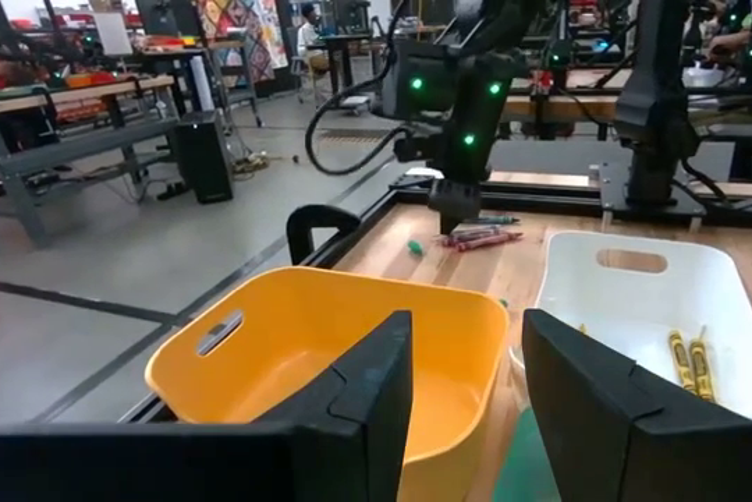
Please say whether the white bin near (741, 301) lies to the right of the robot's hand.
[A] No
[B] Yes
[B]
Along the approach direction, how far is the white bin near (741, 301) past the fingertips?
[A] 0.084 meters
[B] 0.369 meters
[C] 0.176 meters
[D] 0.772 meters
[C]
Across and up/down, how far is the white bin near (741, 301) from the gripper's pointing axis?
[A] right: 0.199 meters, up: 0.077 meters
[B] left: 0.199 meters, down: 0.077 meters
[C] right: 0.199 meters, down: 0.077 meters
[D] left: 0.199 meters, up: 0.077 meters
[C]
